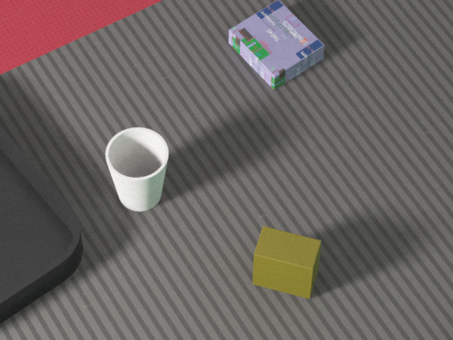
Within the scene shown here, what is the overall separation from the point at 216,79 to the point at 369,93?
0.182 metres

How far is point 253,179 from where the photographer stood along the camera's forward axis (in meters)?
1.799

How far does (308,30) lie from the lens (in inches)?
74.05

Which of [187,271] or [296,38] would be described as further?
[296,38]

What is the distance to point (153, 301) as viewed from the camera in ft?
5.623

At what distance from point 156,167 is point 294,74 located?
0.714 feet

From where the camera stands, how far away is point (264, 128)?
1837 mm

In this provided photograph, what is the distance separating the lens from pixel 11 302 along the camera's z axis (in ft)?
5.513

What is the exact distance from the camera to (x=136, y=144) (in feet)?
5.756

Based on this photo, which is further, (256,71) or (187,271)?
(256,71)

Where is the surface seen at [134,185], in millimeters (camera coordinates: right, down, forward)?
(-101, 17, 1715)

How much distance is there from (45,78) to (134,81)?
0.349 feet

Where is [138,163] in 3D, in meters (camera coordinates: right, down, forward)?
(-0.100, -0.008, 1.780)

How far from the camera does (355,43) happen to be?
1.905 meters

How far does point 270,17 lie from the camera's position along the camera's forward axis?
74.45 inches

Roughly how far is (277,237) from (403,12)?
400 mm
